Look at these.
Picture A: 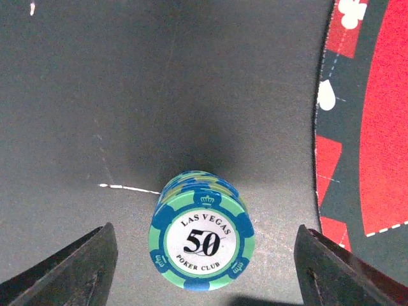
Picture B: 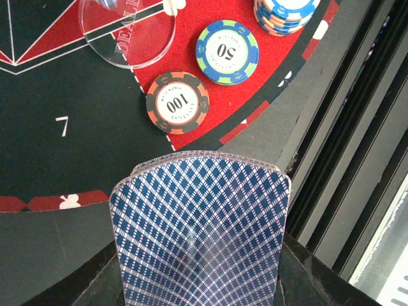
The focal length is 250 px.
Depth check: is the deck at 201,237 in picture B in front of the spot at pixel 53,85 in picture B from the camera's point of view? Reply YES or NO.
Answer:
YES
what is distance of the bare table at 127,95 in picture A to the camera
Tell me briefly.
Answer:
Depth: 12.6 centimeters.
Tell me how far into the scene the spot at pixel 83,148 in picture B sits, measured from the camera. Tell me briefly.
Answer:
Around 17.2 centimeters.
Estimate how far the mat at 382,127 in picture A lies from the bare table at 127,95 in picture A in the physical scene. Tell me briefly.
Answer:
Roughly 13.6 centimeters in a straight line.
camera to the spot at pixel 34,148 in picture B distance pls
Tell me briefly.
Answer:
Estimated at 16.9 centimeters.
